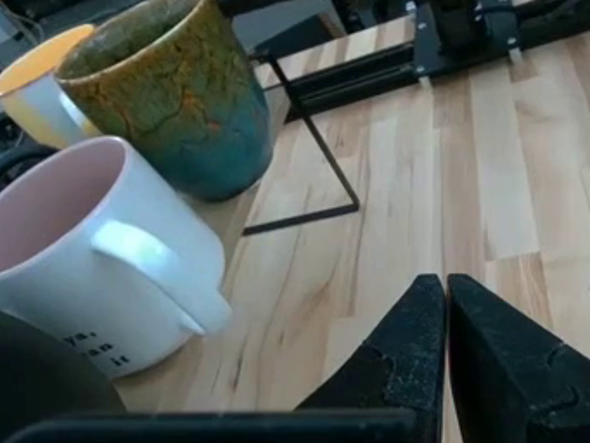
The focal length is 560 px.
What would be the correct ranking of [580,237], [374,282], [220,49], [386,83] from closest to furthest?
1. [220,49]
2. [580,237]
3. [374,282]
4. [386,83]

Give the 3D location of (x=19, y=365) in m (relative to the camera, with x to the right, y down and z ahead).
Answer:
(-0.095, 0.051, 0.218)

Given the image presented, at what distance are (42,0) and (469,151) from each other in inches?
218.38

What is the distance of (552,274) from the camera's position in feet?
1.283

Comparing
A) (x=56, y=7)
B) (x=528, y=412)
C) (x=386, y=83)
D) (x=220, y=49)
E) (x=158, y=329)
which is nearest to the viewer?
(x=528, y=412)

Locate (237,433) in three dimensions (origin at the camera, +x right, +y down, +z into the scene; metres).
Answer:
(-0.003, 0.013, 0.037)

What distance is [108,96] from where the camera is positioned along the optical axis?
1.044 feet

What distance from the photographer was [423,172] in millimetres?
542

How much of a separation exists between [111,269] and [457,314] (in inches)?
8.08

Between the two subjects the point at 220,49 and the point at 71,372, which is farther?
the point at 220,49

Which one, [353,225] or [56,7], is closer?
[353,225]

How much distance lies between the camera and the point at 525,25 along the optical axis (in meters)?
0.596

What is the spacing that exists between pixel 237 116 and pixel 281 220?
261mm

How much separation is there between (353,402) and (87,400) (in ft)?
0.665

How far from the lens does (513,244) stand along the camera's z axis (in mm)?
427

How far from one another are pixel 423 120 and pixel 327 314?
0.252 metres

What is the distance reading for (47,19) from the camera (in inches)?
207.08

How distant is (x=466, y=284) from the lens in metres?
0.098

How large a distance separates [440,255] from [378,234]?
0.073 m

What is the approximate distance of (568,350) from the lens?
6.9cm

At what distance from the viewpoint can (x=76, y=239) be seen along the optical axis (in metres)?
0.256

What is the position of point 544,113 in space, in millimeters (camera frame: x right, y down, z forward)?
(243, -106, 513)

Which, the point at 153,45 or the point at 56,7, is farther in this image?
the point at 56,7
